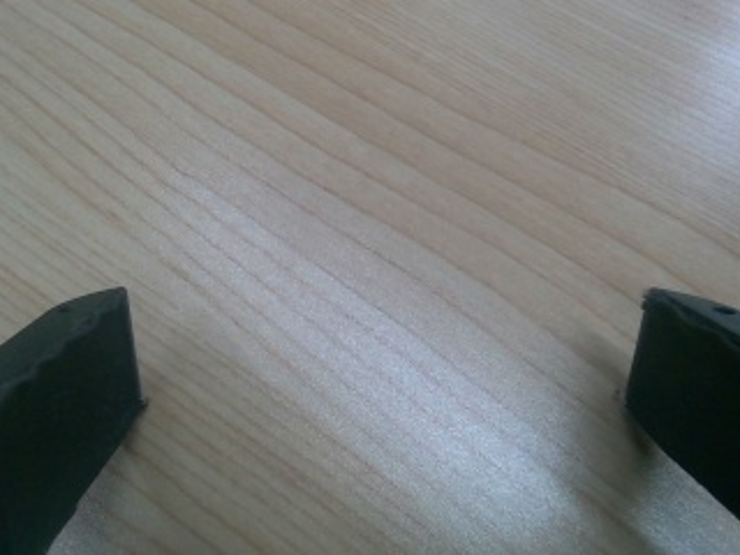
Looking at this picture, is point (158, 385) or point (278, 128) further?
point (278, 128)

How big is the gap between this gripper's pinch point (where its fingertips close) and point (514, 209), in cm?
3.9

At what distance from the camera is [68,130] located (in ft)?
0.395

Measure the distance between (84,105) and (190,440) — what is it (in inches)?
3.60

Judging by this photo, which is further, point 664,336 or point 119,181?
point 119,181

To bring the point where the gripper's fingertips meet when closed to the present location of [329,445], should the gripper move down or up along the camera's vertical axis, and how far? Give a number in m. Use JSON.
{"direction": "down", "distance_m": 0.024}

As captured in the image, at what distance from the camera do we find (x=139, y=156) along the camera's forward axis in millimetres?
118

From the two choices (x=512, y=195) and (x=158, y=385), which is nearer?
(x=158, y=385)

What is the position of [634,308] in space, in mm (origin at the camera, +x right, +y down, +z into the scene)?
(55, 6, 108)

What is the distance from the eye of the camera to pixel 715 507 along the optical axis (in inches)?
3.62

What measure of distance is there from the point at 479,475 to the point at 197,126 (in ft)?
0.333

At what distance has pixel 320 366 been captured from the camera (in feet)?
0.323

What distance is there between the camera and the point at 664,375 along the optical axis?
8.0cm

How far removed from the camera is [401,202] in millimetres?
116

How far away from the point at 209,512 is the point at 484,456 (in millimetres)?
50

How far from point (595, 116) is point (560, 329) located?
0.199 feet

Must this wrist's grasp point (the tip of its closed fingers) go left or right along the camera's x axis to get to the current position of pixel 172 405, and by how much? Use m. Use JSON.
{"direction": "left", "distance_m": 0.039}

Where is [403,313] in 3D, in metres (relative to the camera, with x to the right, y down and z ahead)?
(0.007, 0.007, 0.104)

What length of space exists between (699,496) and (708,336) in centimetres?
3.9

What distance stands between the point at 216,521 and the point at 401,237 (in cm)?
6.7

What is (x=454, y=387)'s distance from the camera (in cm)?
9.8

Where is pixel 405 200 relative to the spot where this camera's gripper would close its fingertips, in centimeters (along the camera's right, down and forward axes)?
(0.7, -2.4, 0.4)

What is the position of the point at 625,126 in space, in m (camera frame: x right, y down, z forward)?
(0.064, -0.038, 0.130)

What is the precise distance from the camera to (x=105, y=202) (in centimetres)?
11.2

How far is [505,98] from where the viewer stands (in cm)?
13.2
